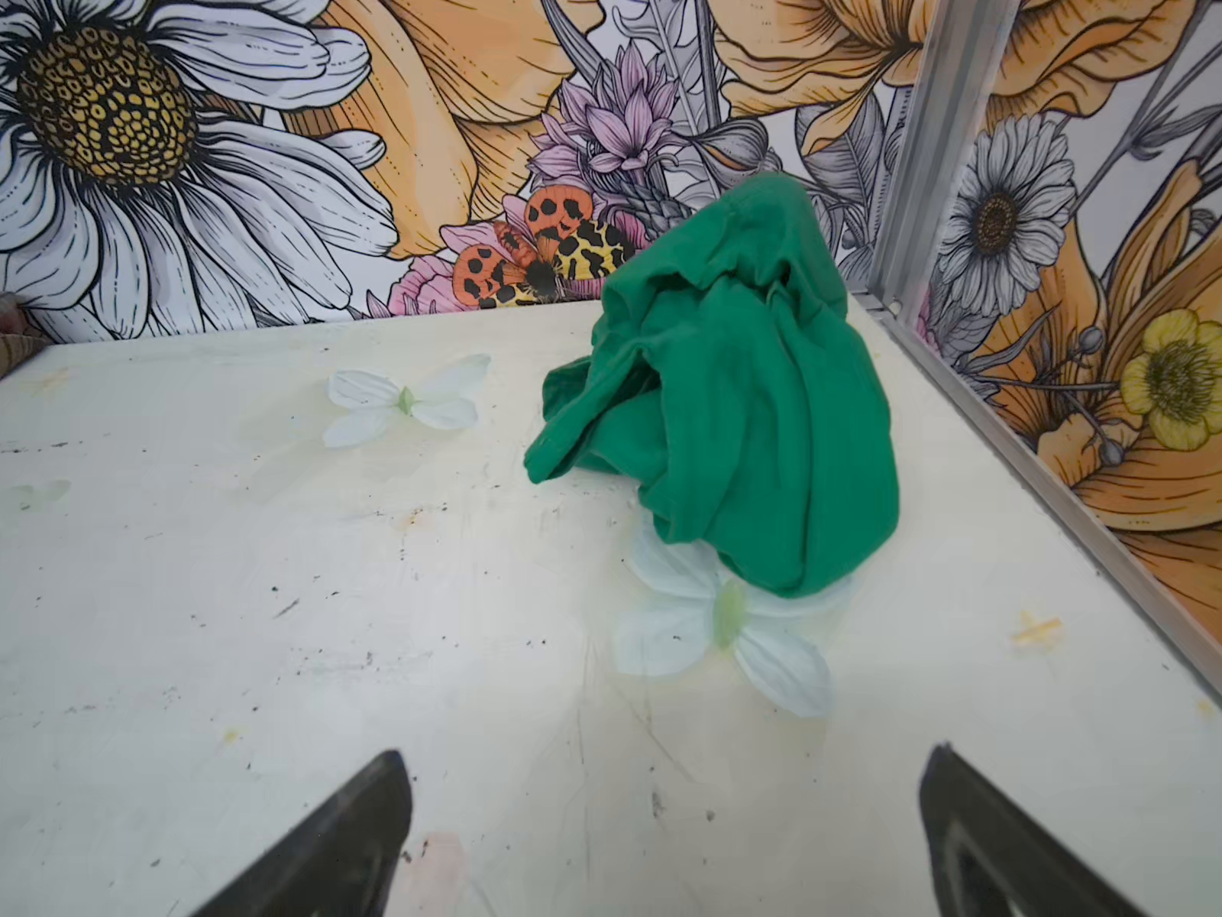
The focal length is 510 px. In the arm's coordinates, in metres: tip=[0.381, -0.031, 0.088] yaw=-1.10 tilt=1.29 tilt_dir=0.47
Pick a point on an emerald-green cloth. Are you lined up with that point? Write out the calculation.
Emerald-green cloth: at (731, 413)
Spot straight below the gripper: (667, 890)
Gap right in the image ≈ 0.026 m
Gap up in the image ≈ 0.115 m
Image right, in the arm's axes = (cos(yaw), sin(yaw)) = (cos(-1.10), sin(-1.10)) = (0.454, -0.891)
Image up, in the arm's axes = (-sin(yaw), cos(yaw)) = (0.891, 0.454)
Move = gap right × image right + gap up × image up = 0.026 × (0.454, -0.891) + 0.115 × (0.891, 0.454) = (0.114, 0.029) m
Target = tip + move = (0.381, -0.031) + (0.114, 0.029) = (0.495, -0.002) m
Distance to move = √(0.114² + 0.029²) = 0.118 m
Lined up (within 0.02 m)? 0.118 ≥ 0.02, so no
